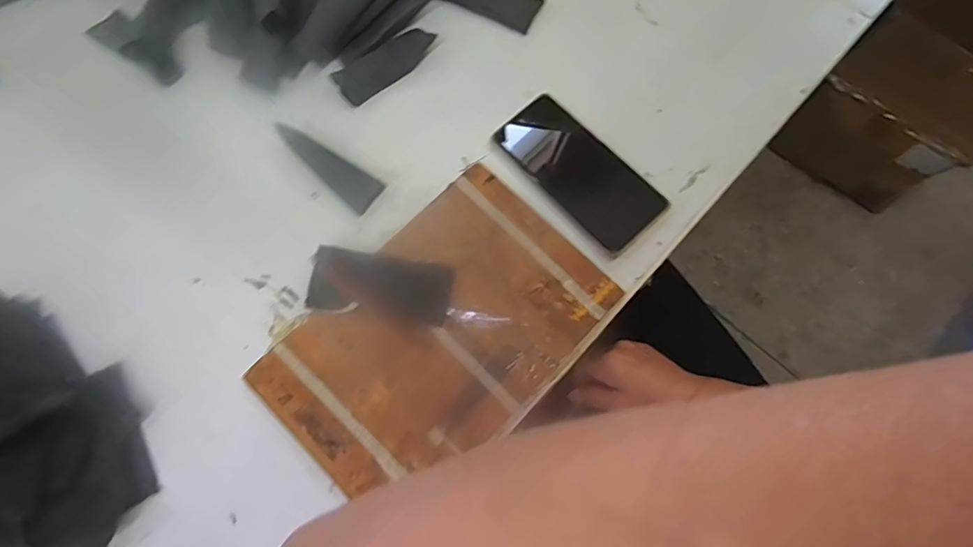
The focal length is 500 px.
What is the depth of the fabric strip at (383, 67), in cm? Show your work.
Edge pixels: (340, 92), (436, 35)
Physical size parallel to the image plane ≈ 10.9 cm
Size in the image = sqrt((436 - 340)^2 + (92 - 35)^2) = 112 px
Depth = focal length * physical size / size in the image = 500 * 10.9 / 112 = 48.7 cm
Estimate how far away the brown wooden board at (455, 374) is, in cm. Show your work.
Edge pixels: (312, 457), (561, 233)
Physical size parallel to the image plane ≈ 27.7 cm
Size in the image = sqrt((561 - 312)^2 + (457 - 233)^2) = 335 px
Depth = focal length * physical size / size in the image = 500 * 27.7 / 335 = 41.3 cm
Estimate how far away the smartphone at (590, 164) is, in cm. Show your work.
Edge pixels: (516, 114), (642, 230)
Physical size parallel to the image plane ≈ 15.6 cm
Size in the image = sqrt((642 - 516)^2 + (230 - 114)^2) = 171 px
Depth = focal length * physical size / size in the image = 500 * 15.6 / 171 = 45.6 cm
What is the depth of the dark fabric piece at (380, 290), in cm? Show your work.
Edge pixels: (311, 276), (451, 298)
Physical size parallel to the image plane ≈ 11.9 cm
Size in the image = sqrt((451 - 311)^2 + (298 - 276)^2) = 142 px
Depth = focal length * physical size / size in the image = 500 * 11.9 / 142 = 41.9 cm
